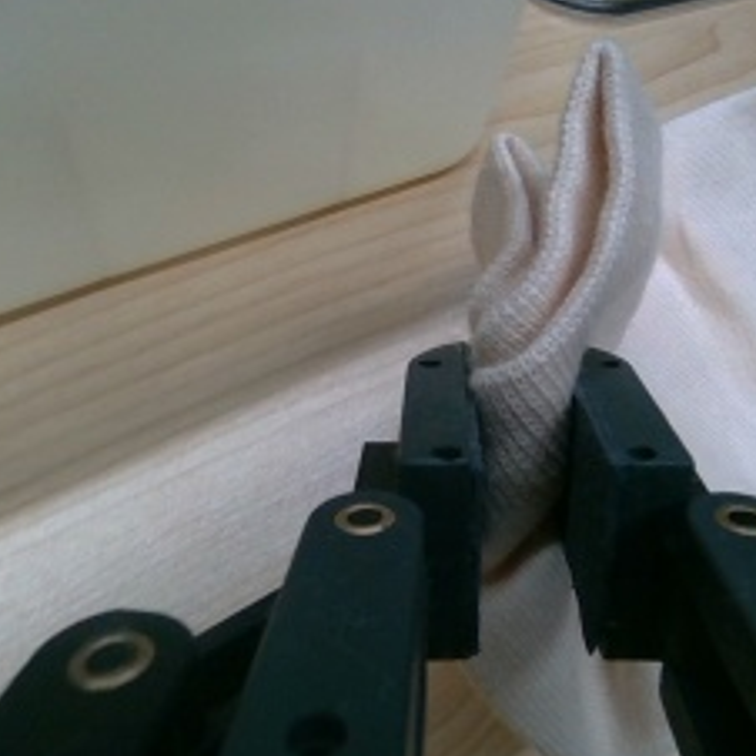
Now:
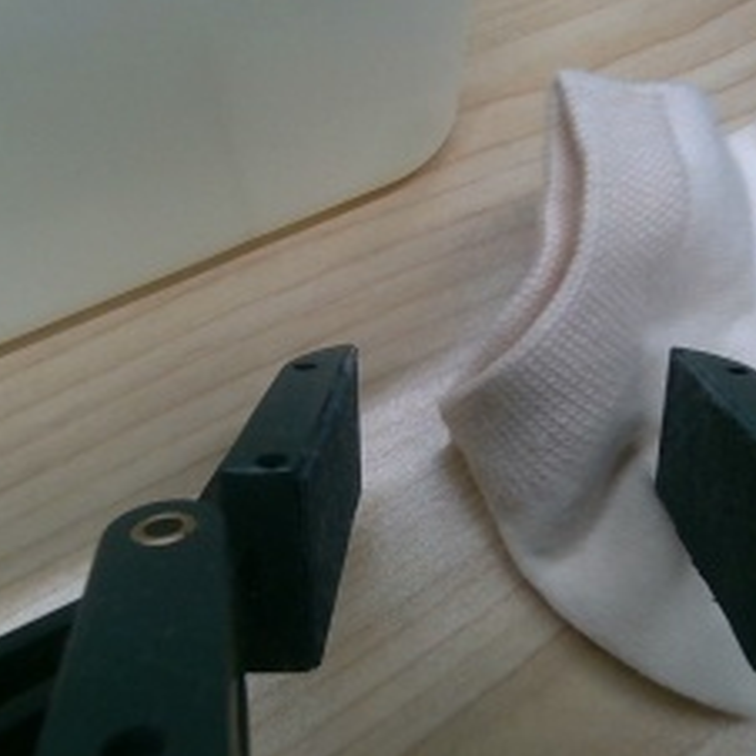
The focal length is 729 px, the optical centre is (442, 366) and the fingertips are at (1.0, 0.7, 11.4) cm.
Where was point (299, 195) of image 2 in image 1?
[377, 172]
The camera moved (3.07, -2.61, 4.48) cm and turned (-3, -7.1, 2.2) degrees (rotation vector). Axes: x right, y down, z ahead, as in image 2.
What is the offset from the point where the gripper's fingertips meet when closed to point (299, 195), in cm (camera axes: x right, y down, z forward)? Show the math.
Same point in image 1: (377, 172)
Lens distortion: small
Without the rotation = (377, 172) rotated by (3, 7.1, -2.2) degrees = (459, 132)
Parallax in x = 459 − 299 = 160 px
Pixels from centre = 459 − 442 = 17 px
Depth = (focal length × move right − pixels from centre × move ahead) ÷ parallax = (729 × 3.07 − 17 × 4.48) ÷ 160 = (2238.03 − 76.16) ÷ 160 = 2161.87 ÷ 160 = 13.5 cm
Right of the camera = (x − centre x) × depth ÷ focal length = (299 − 442) × 13.5 ÷ 729 = -2.6 cm
Down from the camera = (y − centre y) × depth ÷ focal length = (195 − 366) × 13.5 ÷ 729 = -3.2 cm
From the fingertips = (right, down, depth) − fingertips = (-2.6, -3.2, 13.5) − (1.0, 0.7, 11.4) = (-3.6, -3.9, 2.1) cm
If I closed now, would that point be between the fingertips? no
